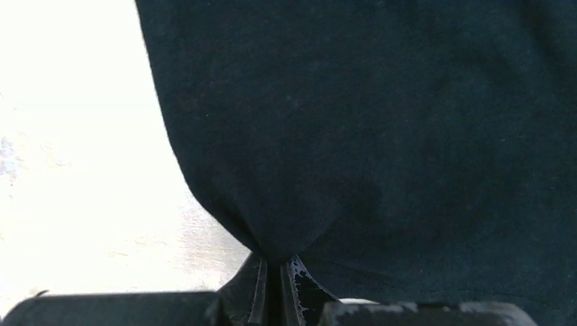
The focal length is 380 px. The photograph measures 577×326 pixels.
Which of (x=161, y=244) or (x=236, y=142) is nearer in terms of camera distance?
(x=236, y=142)

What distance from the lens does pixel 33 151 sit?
0.499 ft

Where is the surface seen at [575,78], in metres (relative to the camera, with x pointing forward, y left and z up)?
(0.133, -0.101, 0.030)

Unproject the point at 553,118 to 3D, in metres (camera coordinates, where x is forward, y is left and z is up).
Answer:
(0.138, -0.096, 0.016)

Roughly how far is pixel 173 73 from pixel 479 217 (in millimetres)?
129

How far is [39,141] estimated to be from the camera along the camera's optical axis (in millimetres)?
151

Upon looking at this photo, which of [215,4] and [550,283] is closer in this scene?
[215,4]

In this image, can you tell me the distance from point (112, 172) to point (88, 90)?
0.111 ft

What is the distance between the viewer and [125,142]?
14.9 centimetres

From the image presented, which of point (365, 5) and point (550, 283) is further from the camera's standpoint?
point (550, 283)

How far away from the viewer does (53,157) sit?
0.501ft

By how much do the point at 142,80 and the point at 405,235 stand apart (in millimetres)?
118

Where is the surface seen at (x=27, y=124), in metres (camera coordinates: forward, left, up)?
(0.149, 0.106, 0.016)

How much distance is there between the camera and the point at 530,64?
0.436 feet

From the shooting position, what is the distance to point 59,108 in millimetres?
146

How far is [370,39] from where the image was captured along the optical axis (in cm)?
13.2

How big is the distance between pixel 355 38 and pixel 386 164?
47 mm

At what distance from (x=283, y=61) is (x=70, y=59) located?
0.081m

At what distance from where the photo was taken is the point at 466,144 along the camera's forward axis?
142 millimetres

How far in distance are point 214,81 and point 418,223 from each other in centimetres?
9.5

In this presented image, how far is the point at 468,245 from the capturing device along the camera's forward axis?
0.150 m
